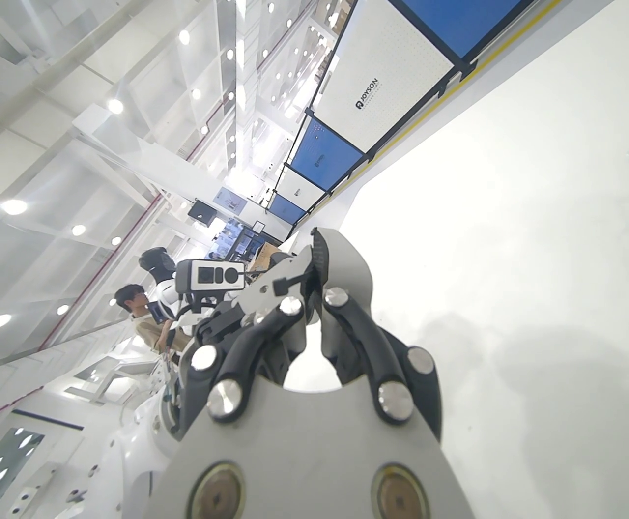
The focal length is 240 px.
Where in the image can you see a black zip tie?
(282,285)

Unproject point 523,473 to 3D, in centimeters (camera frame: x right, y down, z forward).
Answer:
(11.2, 12.6, 12.1)

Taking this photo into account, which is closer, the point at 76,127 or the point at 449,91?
the point at 449,91

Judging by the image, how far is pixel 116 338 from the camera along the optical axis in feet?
18.456

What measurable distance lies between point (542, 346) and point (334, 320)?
154 millimetres

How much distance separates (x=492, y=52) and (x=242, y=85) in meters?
5.510

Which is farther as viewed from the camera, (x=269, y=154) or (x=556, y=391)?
(x=269, y=154)

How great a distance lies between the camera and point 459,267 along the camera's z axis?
0.759 feet

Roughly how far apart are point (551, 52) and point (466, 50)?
2.154m

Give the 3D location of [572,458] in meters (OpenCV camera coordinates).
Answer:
(0.127, 0.107, 0.110)

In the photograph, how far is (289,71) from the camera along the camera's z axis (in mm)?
5754

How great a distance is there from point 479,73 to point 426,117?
460mm

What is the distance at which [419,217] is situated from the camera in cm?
34.0

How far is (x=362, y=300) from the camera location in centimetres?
10.7

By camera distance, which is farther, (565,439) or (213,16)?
(213,16)

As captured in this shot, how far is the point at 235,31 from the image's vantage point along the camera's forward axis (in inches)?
185.19

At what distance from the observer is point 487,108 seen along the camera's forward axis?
0.326 meters

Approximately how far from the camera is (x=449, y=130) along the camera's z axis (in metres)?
0.393
